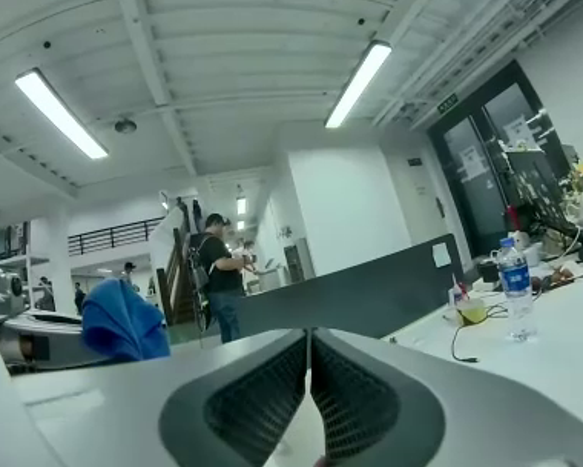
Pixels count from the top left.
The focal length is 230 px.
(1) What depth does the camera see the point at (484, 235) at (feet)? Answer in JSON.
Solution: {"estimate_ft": 9.5}
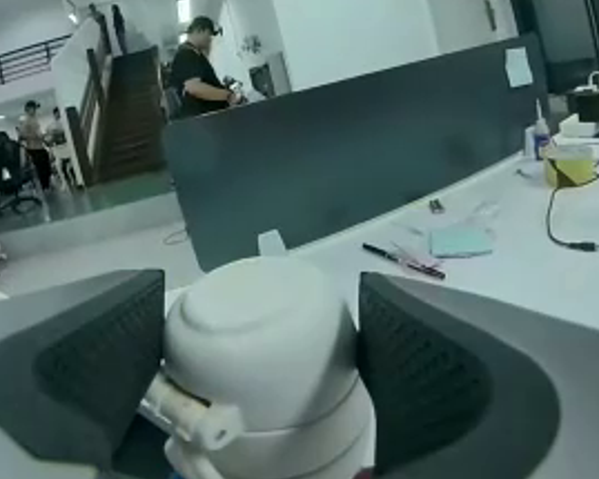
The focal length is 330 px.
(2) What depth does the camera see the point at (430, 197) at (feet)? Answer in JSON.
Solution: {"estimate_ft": 2.0}
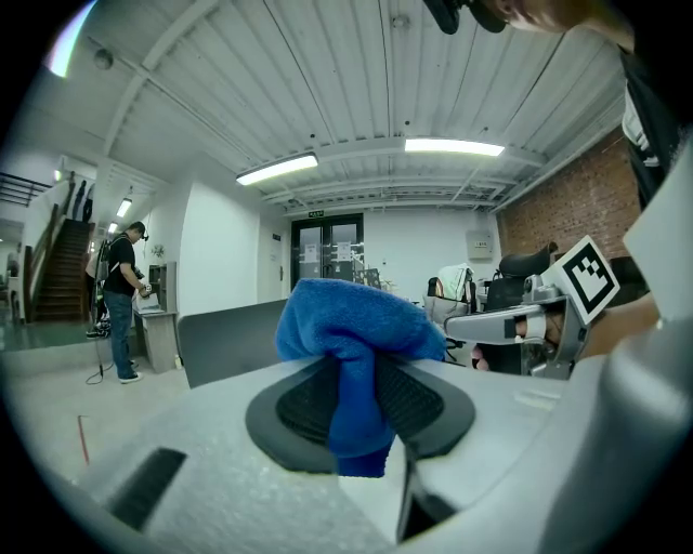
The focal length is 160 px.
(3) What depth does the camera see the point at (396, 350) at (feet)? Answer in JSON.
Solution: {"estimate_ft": 0.3}
